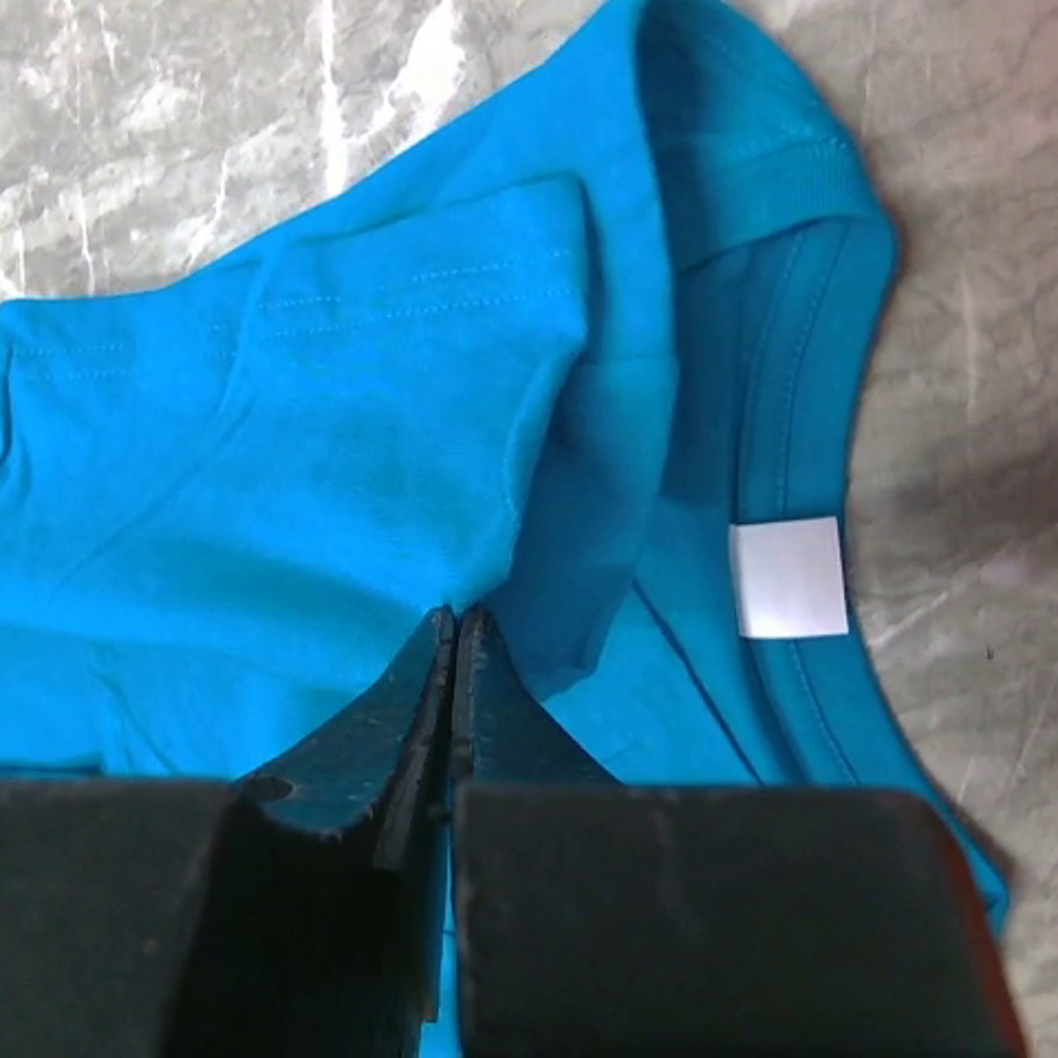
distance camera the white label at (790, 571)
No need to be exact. ~19 cm.
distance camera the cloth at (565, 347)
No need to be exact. ~18 cm.
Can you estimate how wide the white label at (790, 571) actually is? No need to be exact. ~2 cm.
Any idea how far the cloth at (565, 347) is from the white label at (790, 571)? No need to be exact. ~7 cm.
